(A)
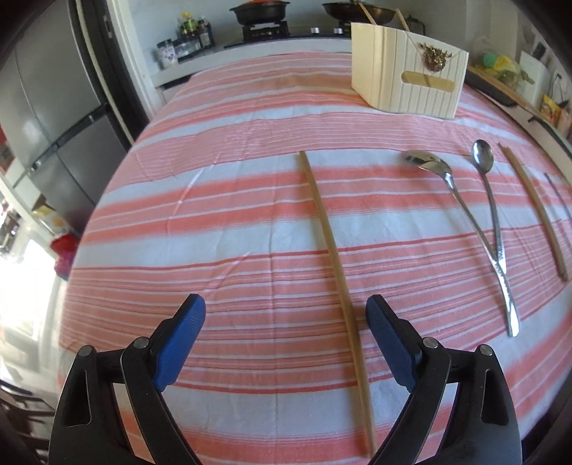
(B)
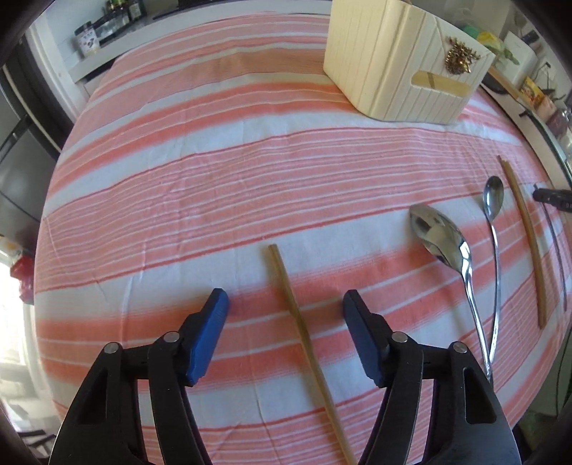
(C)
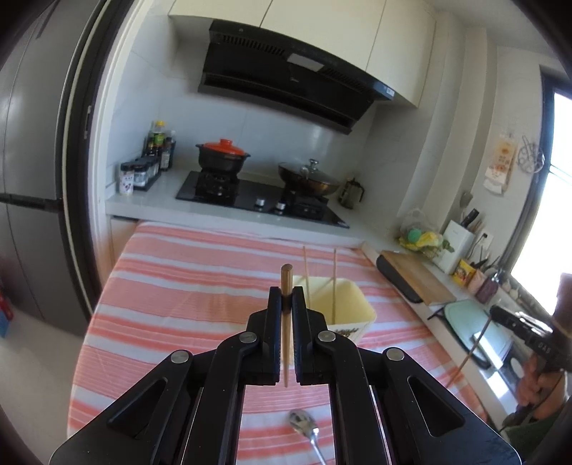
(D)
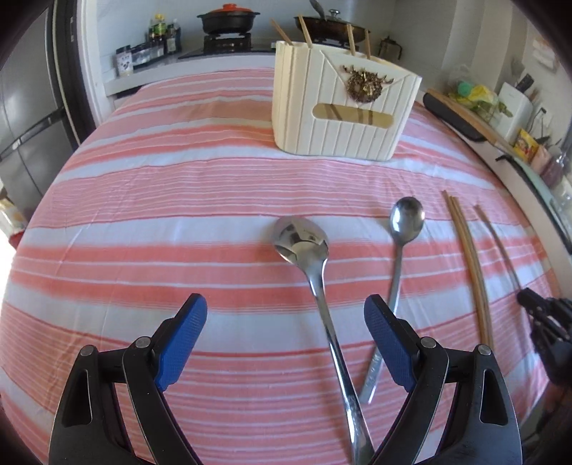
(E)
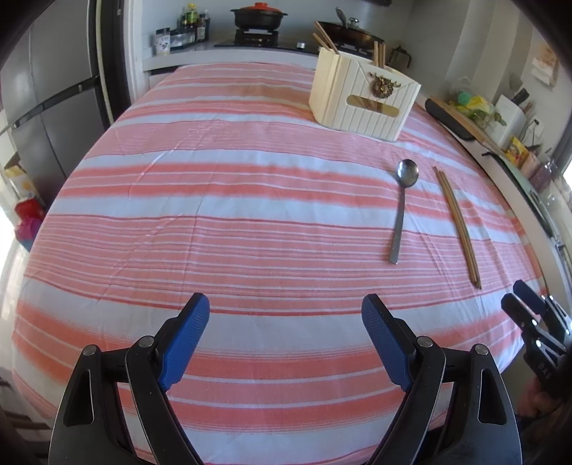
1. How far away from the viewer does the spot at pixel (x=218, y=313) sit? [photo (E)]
13.8cm
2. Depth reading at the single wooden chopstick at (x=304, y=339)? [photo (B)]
11.1cm
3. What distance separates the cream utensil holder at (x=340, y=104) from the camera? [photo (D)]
19.1cm
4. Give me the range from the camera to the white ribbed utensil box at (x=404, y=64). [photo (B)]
11.6cm
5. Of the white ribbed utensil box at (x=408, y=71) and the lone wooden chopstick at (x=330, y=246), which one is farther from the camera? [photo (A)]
the white ribbed utensil box
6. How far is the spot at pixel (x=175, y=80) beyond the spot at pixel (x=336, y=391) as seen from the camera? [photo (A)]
44.7cm
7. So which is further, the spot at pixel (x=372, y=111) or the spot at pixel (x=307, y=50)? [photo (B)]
the spot at pixel (x=307, y=50)
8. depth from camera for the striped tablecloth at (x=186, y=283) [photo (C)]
46.8cm
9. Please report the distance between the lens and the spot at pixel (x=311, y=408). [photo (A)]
8.5cm
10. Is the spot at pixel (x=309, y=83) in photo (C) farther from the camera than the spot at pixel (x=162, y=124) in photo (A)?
yep
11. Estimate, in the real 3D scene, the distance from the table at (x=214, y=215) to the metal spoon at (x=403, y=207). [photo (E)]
20.6cm
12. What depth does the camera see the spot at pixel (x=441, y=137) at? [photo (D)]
36.5cm
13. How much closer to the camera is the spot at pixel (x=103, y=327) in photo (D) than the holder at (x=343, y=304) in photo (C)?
33.4cm
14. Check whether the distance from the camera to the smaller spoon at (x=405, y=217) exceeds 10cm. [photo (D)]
yep
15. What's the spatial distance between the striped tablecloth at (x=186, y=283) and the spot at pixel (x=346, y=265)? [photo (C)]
55.4cm
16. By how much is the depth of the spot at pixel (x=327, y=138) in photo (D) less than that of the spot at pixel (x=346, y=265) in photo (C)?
56.1cm
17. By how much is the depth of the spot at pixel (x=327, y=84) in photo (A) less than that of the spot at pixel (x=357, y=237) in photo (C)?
61.7cm
